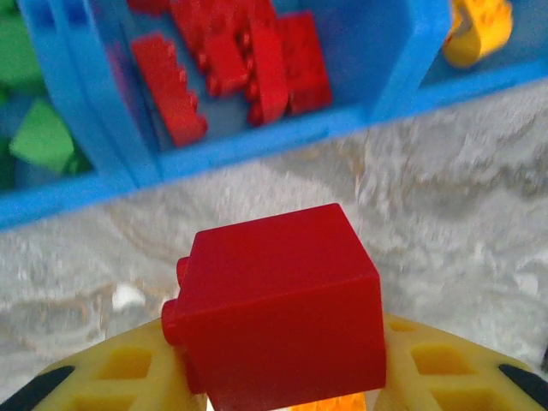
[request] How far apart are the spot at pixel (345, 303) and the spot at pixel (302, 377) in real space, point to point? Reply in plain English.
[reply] A string stretched from the spot at pixel (345, 303) to the spot at pixel (302, 377) would measure 19 mm.
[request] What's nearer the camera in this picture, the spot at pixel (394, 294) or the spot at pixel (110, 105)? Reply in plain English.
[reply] For the spot at pixel (394, 294) versus the spot at pixel (110, 105), closer to the camera is the spot at pixel (110, 105).
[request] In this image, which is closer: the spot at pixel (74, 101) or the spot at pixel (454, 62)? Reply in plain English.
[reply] Between the spot at pixel (74, 101) and the spot at pixel (454, 62), the one that comes first in depth is the spot at pixel (74, 101).
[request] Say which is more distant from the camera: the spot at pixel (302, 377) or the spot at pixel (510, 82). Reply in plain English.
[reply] Of the two, the spot at pixel (302, 377) and the spot at pixel (510, 82), the farther is the spot at pixel (510, 82).
